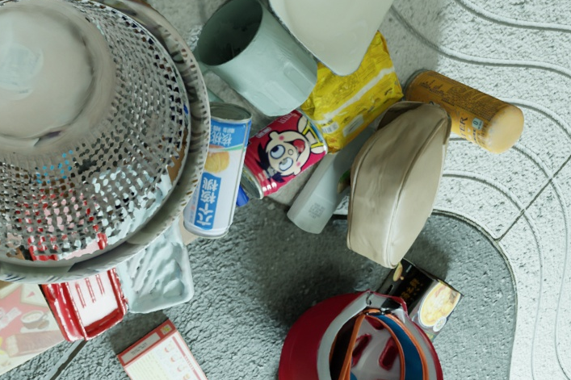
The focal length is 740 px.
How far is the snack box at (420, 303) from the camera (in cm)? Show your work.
Edges: (391, 270), (447, 319)
Real span parallel to the image plane ≈ 11.0 cm
Apparent span = √((447 − 391)² + (319 − 270)²) = 74 px
Depth = focal length × real span ÷ apparent span = 740 × 11.0 ÷ 74 = 110.0 cm
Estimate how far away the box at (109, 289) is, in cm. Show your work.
Edges: (54, 319), (188, 258)
Real span parallel to the image plane ≈ 15.4 cm
Apparent span = √((188 − 54)² + (319 − 258)²) = 147 px
Depth = focal length × real span ÷ apparent span = 740 × 15.4 ÷ 147 = 77.5 cm
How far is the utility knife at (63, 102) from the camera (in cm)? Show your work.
Edges: (72, 11), (72, 175)
Real span parallel to the image plane ≈ 15.8 cm
Apparent span = 175 − 11 = 164 px
Depth = focal length × real span ÷ apparent span = 740 × 15.8 ÷ 164 = 71.3 cm
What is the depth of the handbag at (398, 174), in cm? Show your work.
Edges: (417, 101), (372, 261)
Real span parallel to the image plane ≈ 19.9 cm
Apparent span = √((417 − 372)² + (261 − 101)²) = 166 px
Depth = focal length × real span ÷ apparent span = 740 × 19.9 ÷ 166 = 88.7 cm
